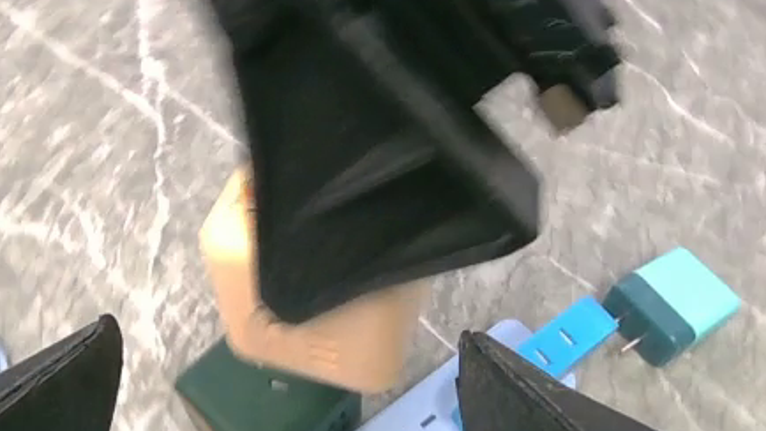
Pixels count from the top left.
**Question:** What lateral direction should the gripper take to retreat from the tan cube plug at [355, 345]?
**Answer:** left

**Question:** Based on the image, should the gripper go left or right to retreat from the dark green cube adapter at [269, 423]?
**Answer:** right

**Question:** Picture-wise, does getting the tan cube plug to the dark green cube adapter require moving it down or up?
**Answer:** down

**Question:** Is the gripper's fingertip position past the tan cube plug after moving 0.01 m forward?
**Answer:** no

